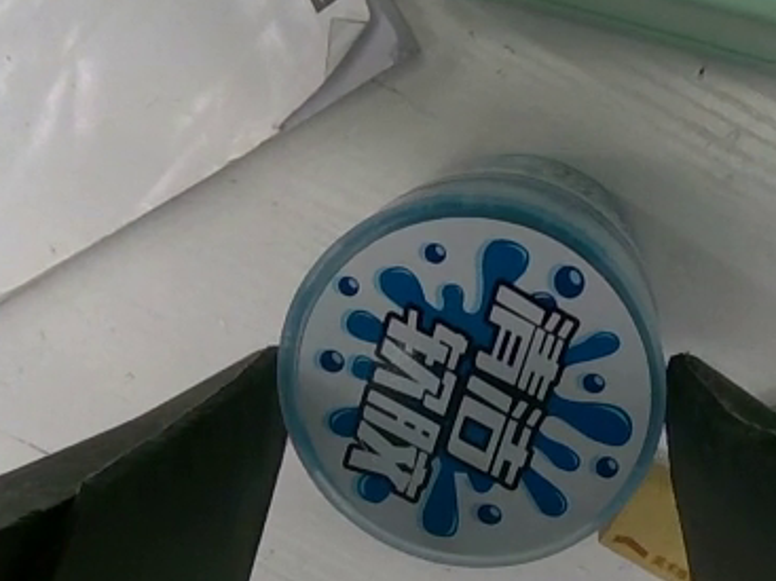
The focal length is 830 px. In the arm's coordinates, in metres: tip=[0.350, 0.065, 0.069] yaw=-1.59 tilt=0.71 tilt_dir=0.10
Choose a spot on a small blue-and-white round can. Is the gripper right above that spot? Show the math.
Small blue-and-white round can: pixel (474, 364)
Spot straight below the gripper: (475, 372)
Gap right in the image ≈ 0.003 m
Gap up in the image ≈ 0.008 m
Image right, in the arm's axes = (cos(yaw), sin(yaw)) = (cos(-1.59), sin(-1.59)) = (-0.019, -1.000)
Image up, in the arm's axes = (-sin(yaw), cos(yaw)) = (1.000, -0.019)
Move = gap right × image right + gap up × image up = 0.003 × (-0.019, -1.000) + 0.008 × (1.000, -0.019) = (0.008, -0.003) m
Target = tip + move = (0.350, 0.065) + (0.008, -0.003) = (0.358, 0.062) m
Length of the move = √(0.008² + (-0.003)²) = 0.009 m
Lined up (within 0.02 m)? 0.009 < 0.02, so yes
